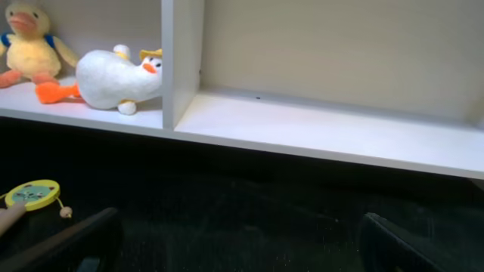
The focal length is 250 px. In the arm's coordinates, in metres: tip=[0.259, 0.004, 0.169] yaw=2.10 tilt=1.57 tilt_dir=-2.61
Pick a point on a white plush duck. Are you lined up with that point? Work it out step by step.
White plush duck: pixel (118, 84)
Spot straight below the gripper: below the image
Gap right in the image ≈ -0.156 m
Gap up in the image ≈ 0.229 m
Image right, in the arm's axes = (cos(yaw), sin(yaw)) = (cos(2.10), sin(2.10)) = (-0.505, 0.863)
Image up, in the arm's axes = (-sin(yaw), cos(yaw)) = (-0.863, -0.505)
Move = gap right × image right + gap up × image up = -0.156 × (-0.505, 0.863) + 0.229 × (-0.863, -0.505) = (-0.119, -0.250) m
Target = tip + move = (0.259, 0.004) + (-0.119, -0.250) = (0.140, -0.246) m
Length of the move = √((-0.119)² + (-0.250)²) = 0.277 m
Lined up (within 0.02 m)? 0.277 ≥ 0.02, so no
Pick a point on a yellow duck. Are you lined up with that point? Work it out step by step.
Yellow duck: pixel (31, 46)
Spot straight below the gripper: below the image
Gap right in the image ≈ -0.320 m
Gap up in the image ≈ 0.311 m
Image right, in the arm's axes = (cos(yaw), sin(yaw)) = (cos(2.10), sin(2.10)) = (-0.505, 0.863)
Image up, in the arm's axes = (-sin(yaw), cos(yaw)) = (-0.863, -0.505)
Move = gap right × image right + gap up × image up = -0.320 × (-0.505, 0.863) + 0.311 × (-0.863, -0.505) = (-0.107, -0.433) m
Target = tip + move = (0.259, 0.004) + (-0.107, -0.433) = (0.152, -0.429) m
Length of the move = √((-0.107)² + (-0.433)²) = 0.446 m
Lined up (within 0.02 m)? 0.446 ≥ 0.02, so no
